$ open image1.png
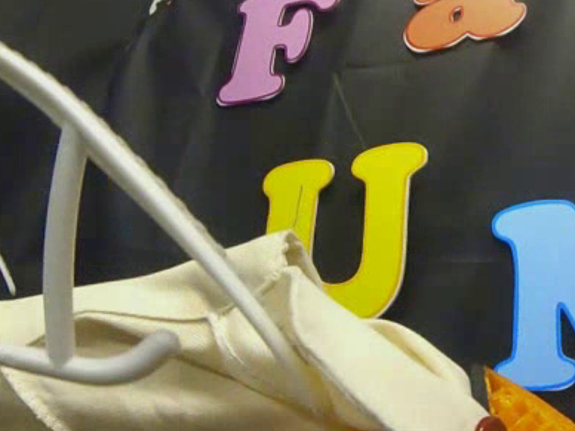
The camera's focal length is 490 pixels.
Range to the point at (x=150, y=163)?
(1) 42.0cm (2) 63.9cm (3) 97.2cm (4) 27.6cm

3

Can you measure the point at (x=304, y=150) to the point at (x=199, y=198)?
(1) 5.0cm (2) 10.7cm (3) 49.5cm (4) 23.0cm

4

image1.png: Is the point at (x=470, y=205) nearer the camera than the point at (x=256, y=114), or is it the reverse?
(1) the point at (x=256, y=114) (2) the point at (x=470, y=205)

2

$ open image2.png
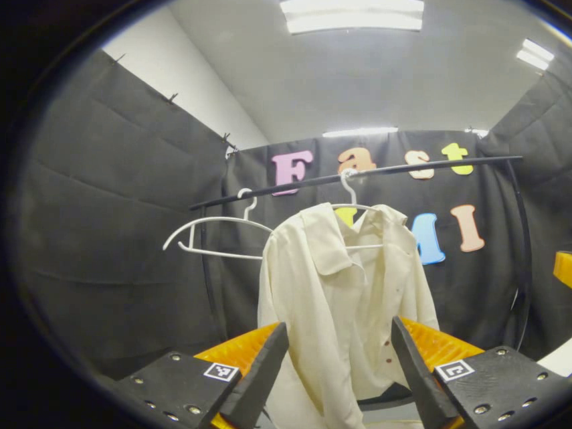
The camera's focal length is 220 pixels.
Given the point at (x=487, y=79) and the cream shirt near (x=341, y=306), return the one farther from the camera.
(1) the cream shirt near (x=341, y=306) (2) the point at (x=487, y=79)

2

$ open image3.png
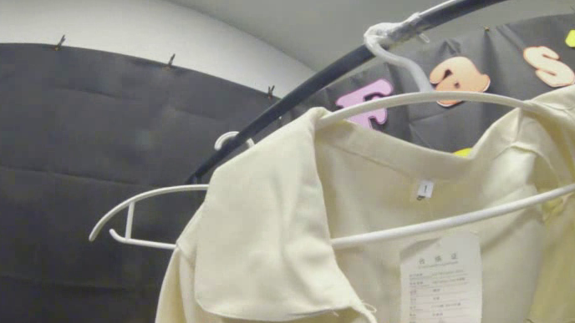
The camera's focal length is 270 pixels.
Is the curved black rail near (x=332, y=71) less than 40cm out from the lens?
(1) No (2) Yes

2

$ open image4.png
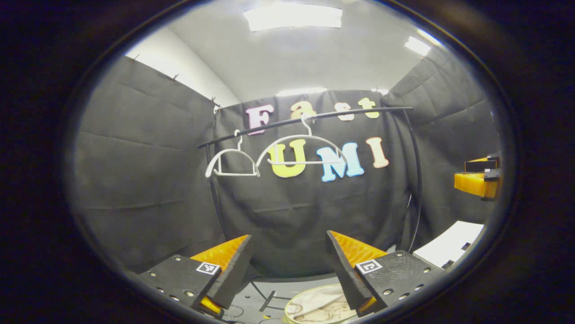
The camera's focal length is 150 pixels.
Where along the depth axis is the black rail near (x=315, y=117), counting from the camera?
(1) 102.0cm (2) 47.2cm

2

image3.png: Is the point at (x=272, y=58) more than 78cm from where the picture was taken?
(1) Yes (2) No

1

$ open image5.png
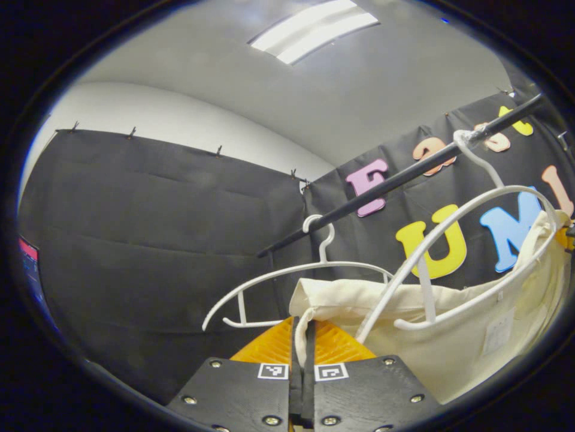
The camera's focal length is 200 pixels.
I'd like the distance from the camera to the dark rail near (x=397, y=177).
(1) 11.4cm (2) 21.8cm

2

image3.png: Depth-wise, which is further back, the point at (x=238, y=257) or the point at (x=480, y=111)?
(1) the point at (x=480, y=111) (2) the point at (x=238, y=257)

1

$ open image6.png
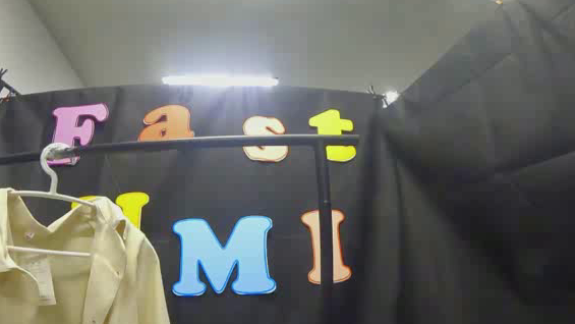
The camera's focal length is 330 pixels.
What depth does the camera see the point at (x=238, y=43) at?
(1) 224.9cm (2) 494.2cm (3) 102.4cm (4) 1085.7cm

1

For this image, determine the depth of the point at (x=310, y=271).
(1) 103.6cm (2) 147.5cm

1

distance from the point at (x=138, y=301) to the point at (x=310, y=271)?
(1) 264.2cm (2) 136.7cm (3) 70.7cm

3

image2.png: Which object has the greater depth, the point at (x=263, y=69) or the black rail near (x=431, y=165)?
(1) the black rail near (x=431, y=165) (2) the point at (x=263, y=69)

2

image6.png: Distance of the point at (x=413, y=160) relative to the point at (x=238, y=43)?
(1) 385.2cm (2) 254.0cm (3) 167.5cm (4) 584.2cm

3

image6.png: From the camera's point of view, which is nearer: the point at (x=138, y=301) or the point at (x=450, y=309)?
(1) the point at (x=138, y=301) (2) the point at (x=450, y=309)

1

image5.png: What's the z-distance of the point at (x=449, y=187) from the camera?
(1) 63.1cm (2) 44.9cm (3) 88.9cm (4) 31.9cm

1

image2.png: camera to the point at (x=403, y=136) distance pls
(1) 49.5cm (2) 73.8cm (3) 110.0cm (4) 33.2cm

3

